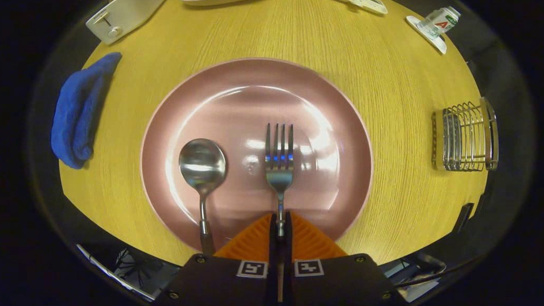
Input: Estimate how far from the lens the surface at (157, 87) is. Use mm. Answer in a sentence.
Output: The surface at (157, 87) sits 211 mm from the camera.
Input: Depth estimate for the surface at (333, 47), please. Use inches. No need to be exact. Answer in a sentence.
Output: Relative to the camera, the surface at (333, 47) sits at a depth of 7 in.
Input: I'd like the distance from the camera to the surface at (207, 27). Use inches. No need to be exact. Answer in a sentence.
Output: From the lens, the surface at (207, 27) is about 8 in away.
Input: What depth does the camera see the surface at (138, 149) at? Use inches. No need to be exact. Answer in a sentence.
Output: The surface at (138, 149) sits 8 in from the camera.
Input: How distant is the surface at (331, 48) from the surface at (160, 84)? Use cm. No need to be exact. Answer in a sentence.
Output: The Euclidean distance from the surface at (160, 84) to the surface at (331, 48) measures 28 cm.
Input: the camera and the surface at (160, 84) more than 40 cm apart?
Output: no
